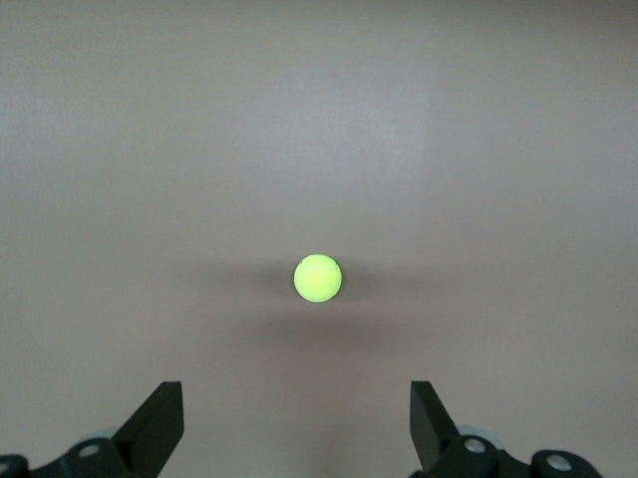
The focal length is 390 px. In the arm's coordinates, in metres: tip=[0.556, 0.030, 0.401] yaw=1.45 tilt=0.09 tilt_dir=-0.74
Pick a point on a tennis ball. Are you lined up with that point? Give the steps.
Tennis ball: pixel (317, 273)
Spot straight below the gripper: (329, 242)
Offset right in the image ≈ -0.011 m
Offset up in the image ≈ -0.020 m
Image right, in the arm's axes = (cos(yaw), sin(yaw)) = (cos(1.45), sin(1.45)) = (0.121, 0.993)
Image up, in the arm's axes = (-sin(yaw), cos(yaw)) = (-0.993, 0.121)
Move = offset right × image right + offset up × image up = -0.011 × (0.121, 0.993) + (-0.020) × (-0.993, 0.121) = (0.019, -0.013) m
Goal = tip + move = (0.556, 0.030) + (0.019, -0.013) = (0.575, 0.017) m
Length of the move = √(0.019² + (-0.013)²) = 0.023 m
Lined up (within 0.02 m)? 0.023 ≥ 0.02, so no
